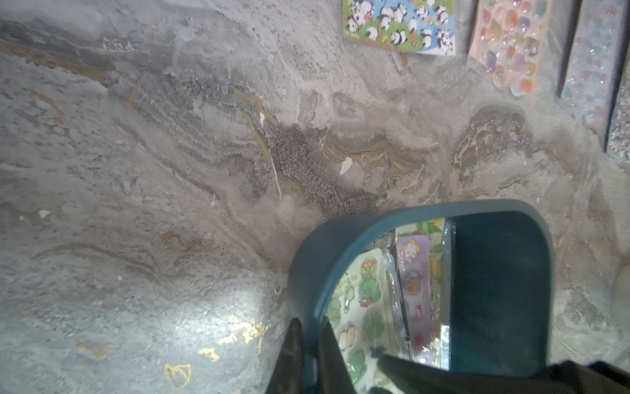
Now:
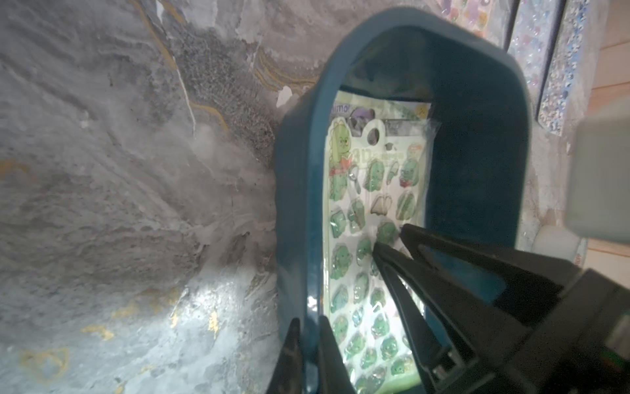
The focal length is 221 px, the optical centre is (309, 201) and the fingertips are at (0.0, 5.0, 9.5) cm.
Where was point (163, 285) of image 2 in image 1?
[253, 320]
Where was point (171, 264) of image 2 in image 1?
[260, 303]
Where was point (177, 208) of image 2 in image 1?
[266, 260]
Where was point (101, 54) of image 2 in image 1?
[225, 154]
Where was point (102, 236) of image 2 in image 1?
[217, 282]
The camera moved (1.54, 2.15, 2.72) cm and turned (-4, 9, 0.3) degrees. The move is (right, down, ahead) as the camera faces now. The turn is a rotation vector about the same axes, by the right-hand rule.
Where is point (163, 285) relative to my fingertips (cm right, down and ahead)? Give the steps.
In image 1: (253, 320)
Lens distortion: small
Without the rotation = (253, 320) rotated by (4, -9, -0.3) degrees = (218, 307)
Parallax in x = 218 - 163 = 55 px
Pixels from centre = 218 - 309 = -91 px
Depth = (focal length * move right - pixels from centre * move ahead) / parallax = (221 * 1.54 - (-91) * 2.72) / 55 = (340.34 - (-247.52)) / 55 = 587.86 / 55 = 10.7 cm
Right of the camera ≈ -7.1 cm
Down from the camera ≈ 3.8 cm
Offset = (right, down, depth) - fingertips = (-7.1, 3.8, 10.7) - (0.0, 5.0, 9.5) = (-7.1, -1.2, 1.2) cm
Would the fingertips close on that exact spot? no
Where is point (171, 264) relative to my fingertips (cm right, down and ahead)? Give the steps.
In image 1: (260, 303)
Lens distortion: small
Without the rotation = (260, 303) rotated by (4, -9, -0.3) degrees = (225, 290)
Parallax in x = 225 - 171 = 54 px
Pixels from centre = 225 - 309 = -84 px
Depth = (focal length * move right - pixels from centre * move ahead) / parallax = (221 * 1.54 - (-84) * 2.72) / 54 = (340.34 - (-228.48)) / 54 = 568.82 / 54 = 10.5 cm
Right of the camera ≈ -6.5 cm
Down from the camera ≈ 2.8 cm
Offset = (right, down, depth) - fingertips = (-6.5, 2.8, 10.5) - (0.0, 5.0, 9.5) = (-6.5, -2.2, 1.0) cm
Would the fingertips close on that exact spot? no
